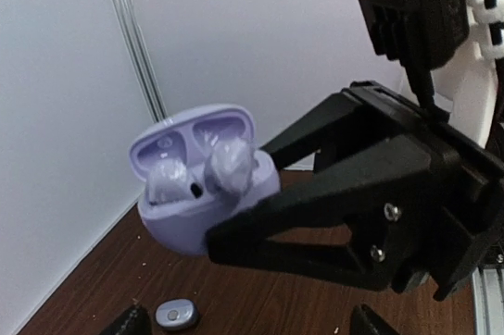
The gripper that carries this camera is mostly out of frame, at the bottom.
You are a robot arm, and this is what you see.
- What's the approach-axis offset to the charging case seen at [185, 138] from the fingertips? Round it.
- 4 centimeters.
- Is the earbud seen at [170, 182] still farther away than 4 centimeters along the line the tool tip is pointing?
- No.
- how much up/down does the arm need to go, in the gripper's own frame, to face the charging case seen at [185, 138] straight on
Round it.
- Up by 5 centimeters.
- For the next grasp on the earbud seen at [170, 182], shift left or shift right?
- Left.
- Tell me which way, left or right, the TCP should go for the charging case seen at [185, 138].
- Left.
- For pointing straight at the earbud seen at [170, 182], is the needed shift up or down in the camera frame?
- Up.
